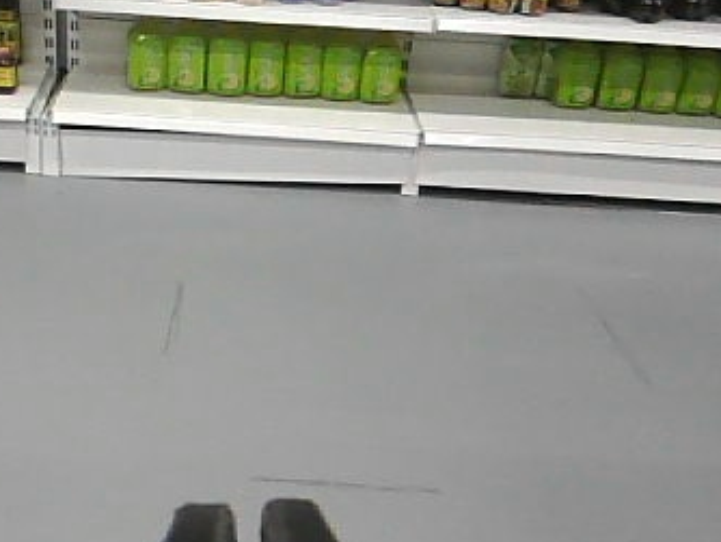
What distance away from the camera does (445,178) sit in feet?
8.718

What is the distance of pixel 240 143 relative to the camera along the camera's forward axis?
2.565 meters

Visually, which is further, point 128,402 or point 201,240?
point 201,240

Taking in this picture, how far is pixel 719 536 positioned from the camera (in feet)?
5.347

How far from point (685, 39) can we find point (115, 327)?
151.1cm

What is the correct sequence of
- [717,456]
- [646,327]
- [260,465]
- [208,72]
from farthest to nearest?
[208,72] > [646,327] > [717,456] > [260,465]

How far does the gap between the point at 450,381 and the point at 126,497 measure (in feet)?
2.148

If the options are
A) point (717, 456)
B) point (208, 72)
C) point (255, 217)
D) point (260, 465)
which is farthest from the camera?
point (208, 72)

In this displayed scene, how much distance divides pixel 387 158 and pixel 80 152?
2.434ft

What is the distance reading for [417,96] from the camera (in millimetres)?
2847

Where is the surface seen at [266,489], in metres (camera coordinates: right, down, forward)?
(-0.141, 0.328, 1.588)

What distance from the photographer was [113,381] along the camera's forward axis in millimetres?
1801

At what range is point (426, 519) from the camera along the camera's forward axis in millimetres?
1575

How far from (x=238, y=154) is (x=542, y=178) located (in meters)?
0.740

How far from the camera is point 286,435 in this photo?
1.718 meters

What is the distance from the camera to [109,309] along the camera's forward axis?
2016mm

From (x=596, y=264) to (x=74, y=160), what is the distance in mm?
1239

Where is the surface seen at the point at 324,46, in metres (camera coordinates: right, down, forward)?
(-0.092, -0.557, 2.686)

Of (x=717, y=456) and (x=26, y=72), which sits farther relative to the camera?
(x=26, y=72)

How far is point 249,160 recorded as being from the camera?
8.502 feet

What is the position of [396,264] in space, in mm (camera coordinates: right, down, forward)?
(74, -13, 2323)

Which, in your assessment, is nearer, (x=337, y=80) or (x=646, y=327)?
(x=646, y=327)

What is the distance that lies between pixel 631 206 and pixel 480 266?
1.937 feet
